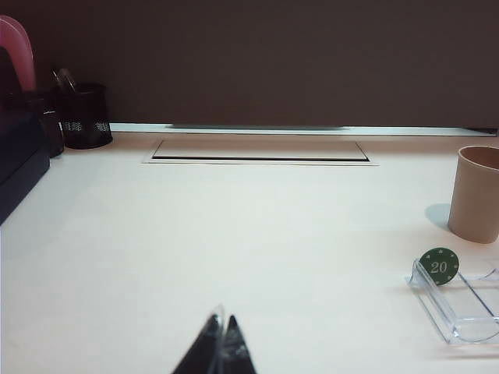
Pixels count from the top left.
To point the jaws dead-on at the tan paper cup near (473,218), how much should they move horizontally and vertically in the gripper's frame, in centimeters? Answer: 24.5 cm to the right, 13.9 cm down.
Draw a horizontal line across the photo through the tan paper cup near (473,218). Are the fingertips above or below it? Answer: Below.
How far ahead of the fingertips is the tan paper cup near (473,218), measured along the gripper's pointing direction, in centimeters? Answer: ~26.3 cm.
